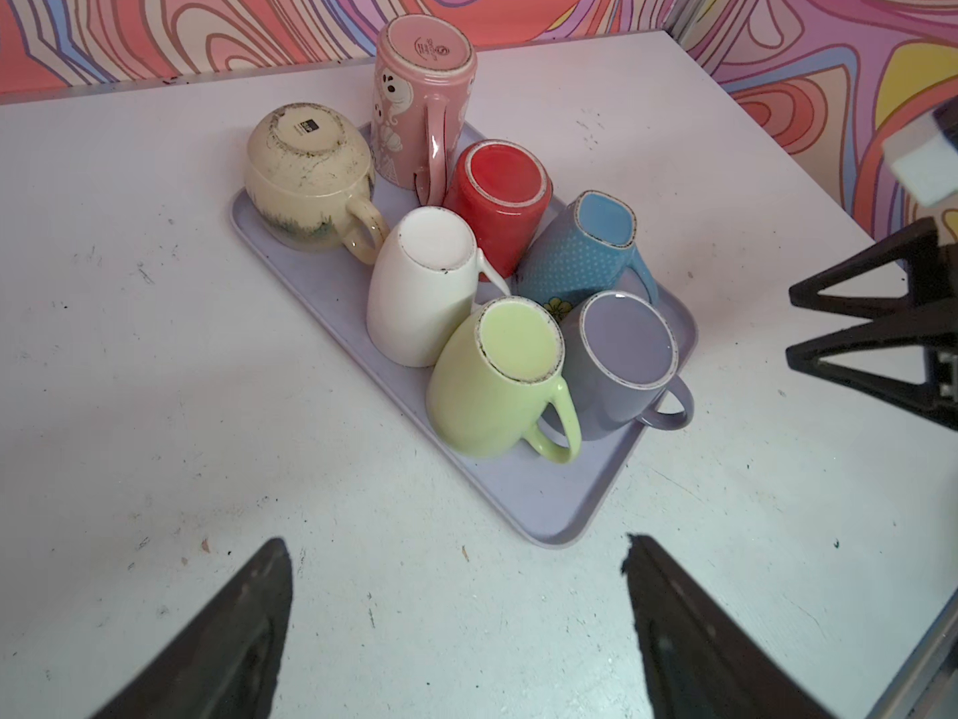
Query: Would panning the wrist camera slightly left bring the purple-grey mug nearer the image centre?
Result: No
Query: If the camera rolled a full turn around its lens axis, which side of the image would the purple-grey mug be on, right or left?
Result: Right
